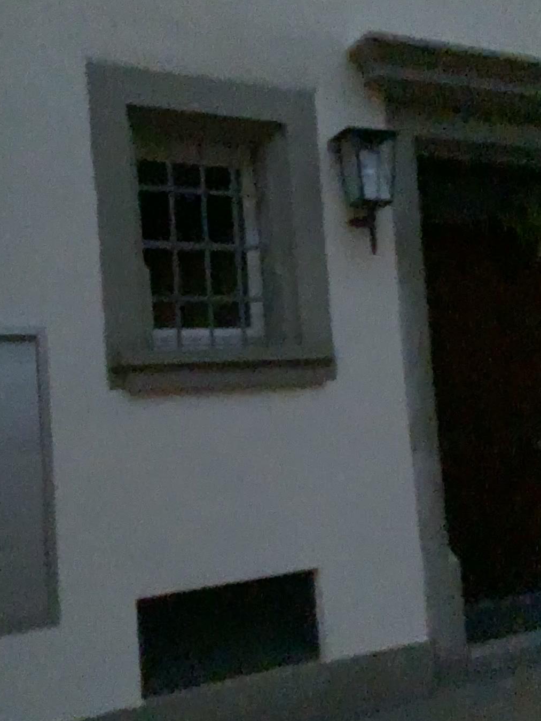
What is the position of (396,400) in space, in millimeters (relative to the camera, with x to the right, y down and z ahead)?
(542, 173, 3700)

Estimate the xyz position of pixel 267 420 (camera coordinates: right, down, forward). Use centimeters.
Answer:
(-1, 24, 337)

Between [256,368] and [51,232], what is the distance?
0.94 m

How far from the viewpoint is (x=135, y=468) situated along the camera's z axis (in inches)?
121

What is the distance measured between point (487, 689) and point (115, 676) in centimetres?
159

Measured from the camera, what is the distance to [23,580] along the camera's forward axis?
2.85 m

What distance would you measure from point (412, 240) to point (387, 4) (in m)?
1.09

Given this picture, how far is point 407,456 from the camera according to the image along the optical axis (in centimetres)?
370

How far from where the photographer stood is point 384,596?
357 cm

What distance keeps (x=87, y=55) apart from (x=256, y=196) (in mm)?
906

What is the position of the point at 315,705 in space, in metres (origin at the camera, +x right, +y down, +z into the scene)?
(0.18, 1.35, 3.34)

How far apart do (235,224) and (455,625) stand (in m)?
2.00

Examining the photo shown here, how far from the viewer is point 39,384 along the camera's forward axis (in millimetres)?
2924

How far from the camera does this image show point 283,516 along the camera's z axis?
3372mm

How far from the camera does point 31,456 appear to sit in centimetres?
289

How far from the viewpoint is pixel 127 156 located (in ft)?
10.6

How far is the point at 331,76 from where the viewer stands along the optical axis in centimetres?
367

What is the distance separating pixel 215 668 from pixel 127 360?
1257 millimetres
